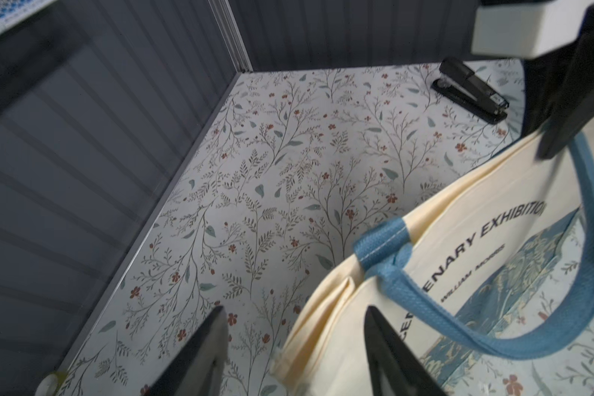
The displacement from the fingertips to the handle at (384, 258) in the end-effector frame is 4.2 centimeters to the right, 0.3 centimeters up and 2.6 centimeters forward.
From the fingertips, the distance to the bag at (469, 228) comes to 12.5 centimeters.
